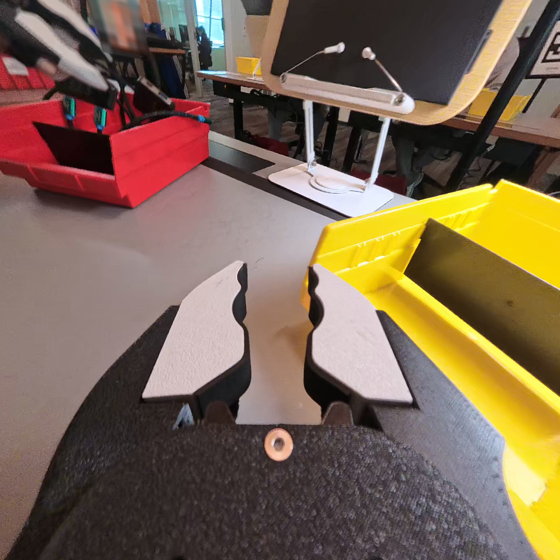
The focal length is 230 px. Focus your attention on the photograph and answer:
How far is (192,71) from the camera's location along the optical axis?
494.7 cm

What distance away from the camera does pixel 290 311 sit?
24.7 cm

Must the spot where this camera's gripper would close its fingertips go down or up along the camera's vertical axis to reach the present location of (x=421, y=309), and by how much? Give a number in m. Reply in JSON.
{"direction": "down", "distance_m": 0.041}

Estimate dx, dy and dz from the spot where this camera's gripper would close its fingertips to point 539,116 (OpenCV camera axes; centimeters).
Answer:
(158.3, -98.8, 129.0)

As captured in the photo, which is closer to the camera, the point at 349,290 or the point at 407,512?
the point at 407,512

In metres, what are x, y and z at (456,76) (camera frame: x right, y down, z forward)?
(0.209, -0.240, 0.278)

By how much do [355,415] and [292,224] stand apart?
13.06 inches

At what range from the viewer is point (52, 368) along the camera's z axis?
0.613 feet

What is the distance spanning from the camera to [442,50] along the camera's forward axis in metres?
0.28

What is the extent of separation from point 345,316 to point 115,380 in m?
0.08

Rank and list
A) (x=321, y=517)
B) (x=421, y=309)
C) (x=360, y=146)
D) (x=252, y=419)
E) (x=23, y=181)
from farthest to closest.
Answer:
1. (x=360, y=146)
2. (x=23, y=181)
3. (x=421, y=309)
4. (x=252, y=419)
5. (x=321, y=517)

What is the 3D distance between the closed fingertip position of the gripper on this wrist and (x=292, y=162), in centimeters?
51.7

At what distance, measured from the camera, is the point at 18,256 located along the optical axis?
273mm

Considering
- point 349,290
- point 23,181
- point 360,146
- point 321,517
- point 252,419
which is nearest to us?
point 321,517

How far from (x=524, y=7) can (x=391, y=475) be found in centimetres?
44.2

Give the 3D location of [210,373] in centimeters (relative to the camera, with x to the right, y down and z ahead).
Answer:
(-2.0, 2.7, 6.8)

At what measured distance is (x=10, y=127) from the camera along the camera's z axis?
0.35 metres

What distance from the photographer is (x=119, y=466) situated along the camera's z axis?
0.05 meters

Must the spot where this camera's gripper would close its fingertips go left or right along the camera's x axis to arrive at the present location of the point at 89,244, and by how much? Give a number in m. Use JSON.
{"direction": "left", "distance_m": 0.241}

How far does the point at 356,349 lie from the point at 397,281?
0.24 metres

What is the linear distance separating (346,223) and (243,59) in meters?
2.64

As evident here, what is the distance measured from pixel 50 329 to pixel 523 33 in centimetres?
663.4

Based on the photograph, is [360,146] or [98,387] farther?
[360,146]

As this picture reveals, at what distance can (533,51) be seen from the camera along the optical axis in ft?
2.52

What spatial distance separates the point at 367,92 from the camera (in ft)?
1.03

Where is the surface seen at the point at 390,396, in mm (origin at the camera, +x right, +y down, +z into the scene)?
(30, 31, 63)

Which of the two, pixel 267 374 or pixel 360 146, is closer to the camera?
pixel 267 374
